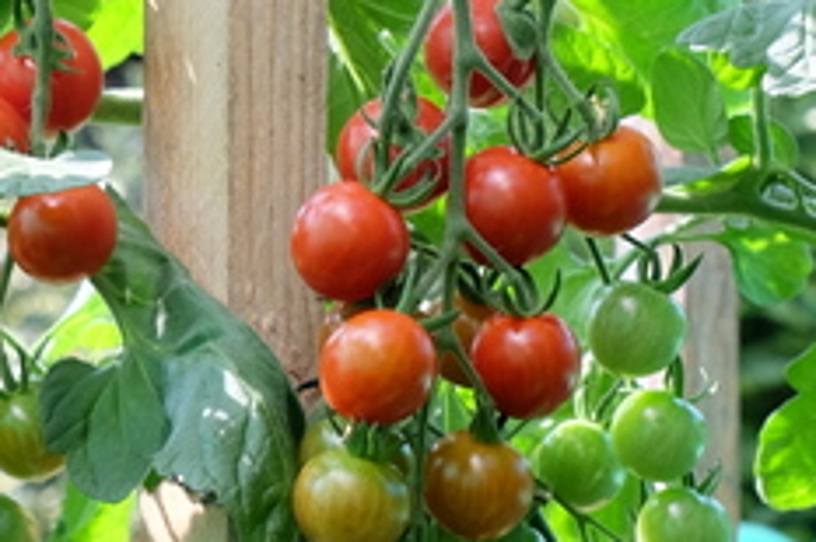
> How far from the camera would you say the red cherry tomato at <513, 204> is (inches)?
28.3 in
> How far is the cluster of tomatoes at <495, 375> from me, looking through this camera (inches)?
28.6 in
> How much greater is the camera distance to the spot at <765, 250> than to the spot at <201, 54> (inches)?
6.5 in
> How far back from the lens is the cherry tomato at <348, 243> (inches)?
27.9 in
> Where along the depth axis is the spot at <488, 512>, counting from the camera (inches)?
28.4 in
> Depth reading at the spot at <534, 372> (inches)?
28.3 in
